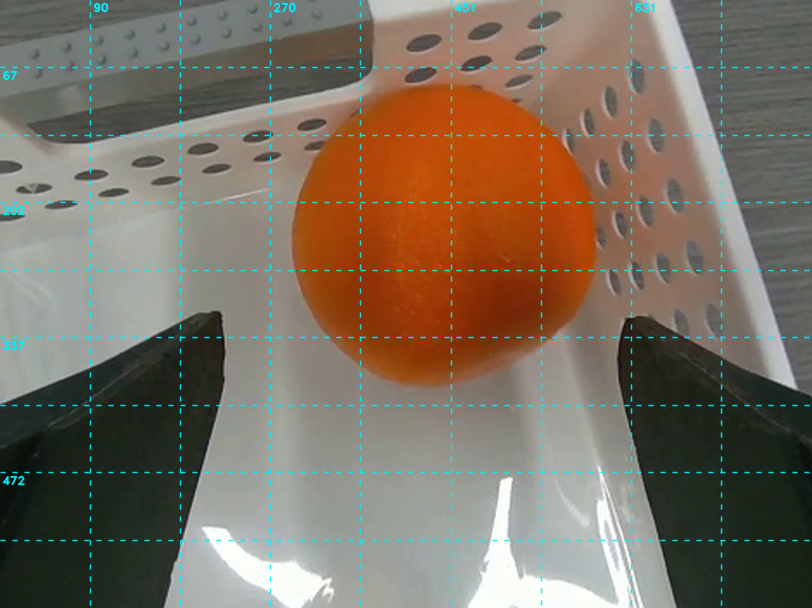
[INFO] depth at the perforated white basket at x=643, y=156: 0.164 m.
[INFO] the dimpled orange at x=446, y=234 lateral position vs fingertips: Right: 0.006 m.
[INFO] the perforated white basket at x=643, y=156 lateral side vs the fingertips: Right.
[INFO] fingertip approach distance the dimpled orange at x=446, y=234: 0.015 m.
